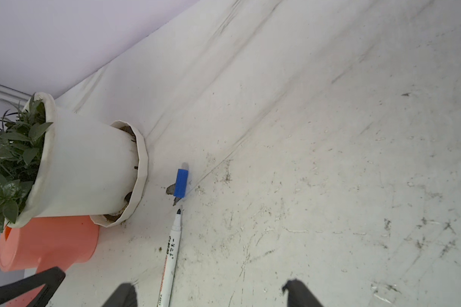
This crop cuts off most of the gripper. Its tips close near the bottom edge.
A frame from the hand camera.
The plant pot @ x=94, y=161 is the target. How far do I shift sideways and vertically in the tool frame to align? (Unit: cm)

In the end effector's frame, pointing the fingers straight at the plant pot @ x=94, y=161 calls for a shift of 15.2cm to the left and 7.5cm down.

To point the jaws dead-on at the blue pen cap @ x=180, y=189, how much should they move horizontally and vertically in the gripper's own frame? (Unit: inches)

To center the blue pen cap @ x=180, y=189 on the tool axis, the gripper moves 1.5in to the left and 4.0in down.

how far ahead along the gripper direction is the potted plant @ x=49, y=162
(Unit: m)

0.185m ahead.

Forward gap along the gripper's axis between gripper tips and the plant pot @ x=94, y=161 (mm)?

234mm or so.

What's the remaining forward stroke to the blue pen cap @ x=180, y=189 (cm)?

Looks like 21.1cm.

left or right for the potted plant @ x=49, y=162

My answer: left.

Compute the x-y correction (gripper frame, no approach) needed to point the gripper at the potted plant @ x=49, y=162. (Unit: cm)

It's 17.9cm to the left and 5.1cm down in the gripper's frame.

